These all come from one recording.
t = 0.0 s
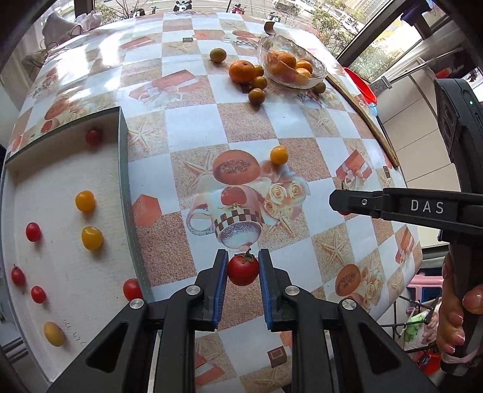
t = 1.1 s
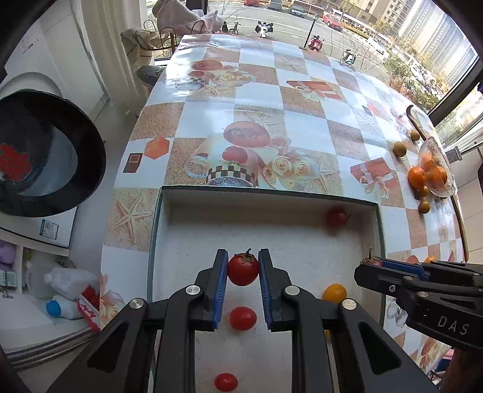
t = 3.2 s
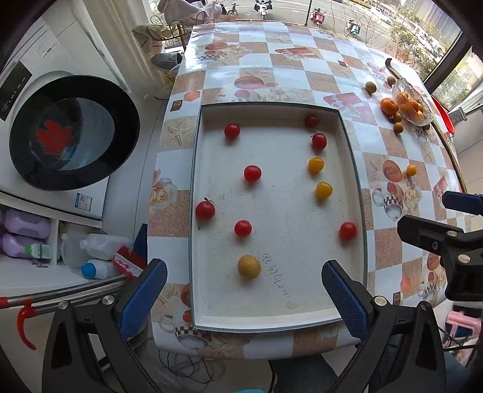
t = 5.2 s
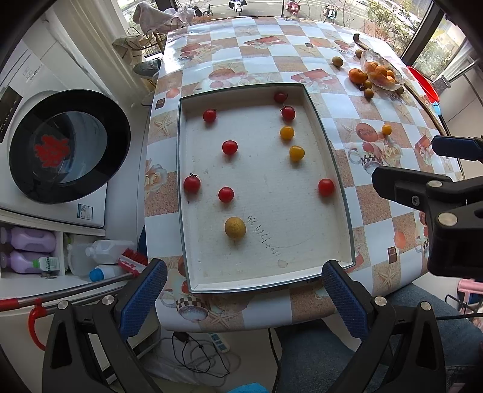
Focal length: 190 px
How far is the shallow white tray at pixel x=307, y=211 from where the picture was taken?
24.3cm.

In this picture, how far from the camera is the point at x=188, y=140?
27.5cm.

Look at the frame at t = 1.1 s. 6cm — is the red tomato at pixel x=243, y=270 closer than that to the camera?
No.

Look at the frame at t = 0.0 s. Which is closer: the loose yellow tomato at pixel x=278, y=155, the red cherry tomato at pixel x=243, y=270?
The red cherry tomato.

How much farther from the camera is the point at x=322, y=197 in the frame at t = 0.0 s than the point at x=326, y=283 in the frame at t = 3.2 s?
12.2cm.

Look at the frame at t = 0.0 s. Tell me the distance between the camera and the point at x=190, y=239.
16.8cm.

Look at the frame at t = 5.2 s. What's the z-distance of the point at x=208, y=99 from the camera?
26.9cm.

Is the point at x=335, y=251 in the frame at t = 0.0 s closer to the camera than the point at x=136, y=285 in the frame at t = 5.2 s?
No.

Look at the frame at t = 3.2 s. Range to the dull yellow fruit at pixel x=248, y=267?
19.5cm.

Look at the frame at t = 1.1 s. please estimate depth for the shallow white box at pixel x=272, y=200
15.8cm.

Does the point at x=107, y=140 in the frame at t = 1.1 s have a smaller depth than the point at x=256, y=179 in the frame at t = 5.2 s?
No.

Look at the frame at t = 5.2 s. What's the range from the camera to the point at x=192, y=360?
67.2cm.

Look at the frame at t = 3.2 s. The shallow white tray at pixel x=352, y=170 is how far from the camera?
21.8cm.

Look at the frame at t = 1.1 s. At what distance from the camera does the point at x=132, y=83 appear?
65.9cm.

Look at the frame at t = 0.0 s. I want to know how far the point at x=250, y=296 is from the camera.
17.1cm.

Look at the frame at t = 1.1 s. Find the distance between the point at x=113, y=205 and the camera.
16.2cm.

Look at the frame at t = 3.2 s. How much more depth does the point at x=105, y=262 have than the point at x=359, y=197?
38.6cm.

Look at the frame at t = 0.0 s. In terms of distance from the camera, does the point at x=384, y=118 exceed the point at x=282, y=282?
Yes.

